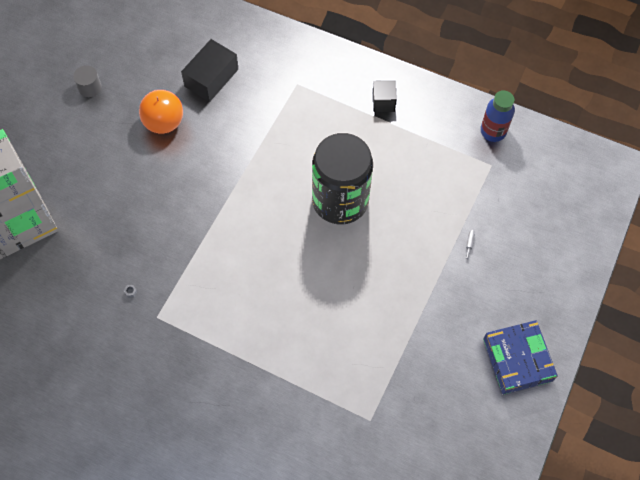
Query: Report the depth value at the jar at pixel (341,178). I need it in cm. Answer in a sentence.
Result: I'd say 130 cm.
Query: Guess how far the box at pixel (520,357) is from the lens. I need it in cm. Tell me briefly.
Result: Maybe 131 cm.
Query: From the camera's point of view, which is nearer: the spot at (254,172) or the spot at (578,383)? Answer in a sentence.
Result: It looks like the spot at (254,172) is nearer.
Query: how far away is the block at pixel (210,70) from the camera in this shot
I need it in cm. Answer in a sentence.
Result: It's roughly 148 cm from the lens.
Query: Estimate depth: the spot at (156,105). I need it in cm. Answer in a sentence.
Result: It's roughly 143 cm from the lens.
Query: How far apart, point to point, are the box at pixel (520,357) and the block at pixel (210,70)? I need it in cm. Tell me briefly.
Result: Straight line: 65 cm.
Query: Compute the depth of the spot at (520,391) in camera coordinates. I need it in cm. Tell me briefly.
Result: Roughly 132 cm from the viewpoint.
